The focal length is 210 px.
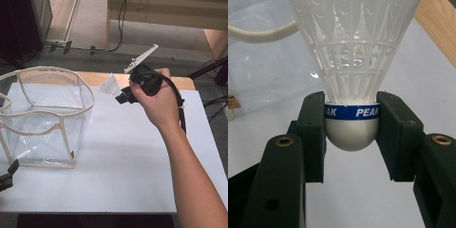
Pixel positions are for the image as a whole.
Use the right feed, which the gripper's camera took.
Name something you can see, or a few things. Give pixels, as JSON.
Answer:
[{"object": "white shuttlecock", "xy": [353, 57]}]

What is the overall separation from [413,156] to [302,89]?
0.278 m

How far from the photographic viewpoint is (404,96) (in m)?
0.335

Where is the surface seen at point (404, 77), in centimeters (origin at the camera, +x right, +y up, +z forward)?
(10.3, 6.1, 34.5)

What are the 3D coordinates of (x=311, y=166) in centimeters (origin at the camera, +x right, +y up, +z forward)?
(-1.1, -2.0, 7.8)

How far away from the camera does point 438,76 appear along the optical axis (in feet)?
1.135

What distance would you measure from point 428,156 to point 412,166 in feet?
0.045

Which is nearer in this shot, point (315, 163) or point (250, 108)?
point (315, 163)

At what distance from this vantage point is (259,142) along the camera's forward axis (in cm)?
30.8

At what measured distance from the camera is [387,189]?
291 millimetres

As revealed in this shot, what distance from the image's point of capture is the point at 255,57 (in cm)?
35.3

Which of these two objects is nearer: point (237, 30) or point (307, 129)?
point (307, 129)

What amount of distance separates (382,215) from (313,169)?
0.797ft

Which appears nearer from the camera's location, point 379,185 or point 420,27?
point 379,185

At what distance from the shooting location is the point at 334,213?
0.281 m

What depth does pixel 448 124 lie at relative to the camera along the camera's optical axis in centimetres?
32.2

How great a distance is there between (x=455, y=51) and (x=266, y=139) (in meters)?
0.366

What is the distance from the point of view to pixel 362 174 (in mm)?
297
